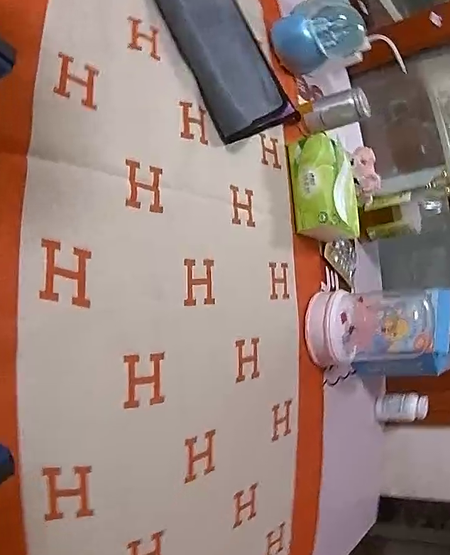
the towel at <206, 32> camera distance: 0.484 m
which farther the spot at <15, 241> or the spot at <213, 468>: the spot at <213, 468>
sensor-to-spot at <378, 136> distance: 0.937 m
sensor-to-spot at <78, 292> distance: 0.324 m
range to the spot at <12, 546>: 0.250 m
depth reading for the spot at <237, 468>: 0.456 m
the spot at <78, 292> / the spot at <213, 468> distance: 0.239 m
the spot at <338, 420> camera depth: 0.661 m
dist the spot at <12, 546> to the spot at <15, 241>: 0.233 m
